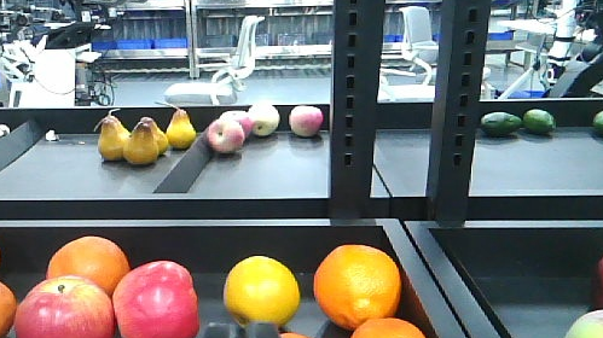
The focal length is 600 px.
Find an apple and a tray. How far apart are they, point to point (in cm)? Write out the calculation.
Apple: pixel (63, 321), depth ≈ 56.1 cm
Tray: pixel (517, 297), depth ≈ 72.0 cm
Offset across the image ≈ 49.5 cm
Depth offset = 72.0 - 56.1 = 15.9 cm
Distance = √(offset across the image² + depth offset²) = √(49.5² + 15.9²) = 52.0 cm
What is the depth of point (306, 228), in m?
0.773
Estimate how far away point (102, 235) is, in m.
0.794
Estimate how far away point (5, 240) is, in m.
0.802
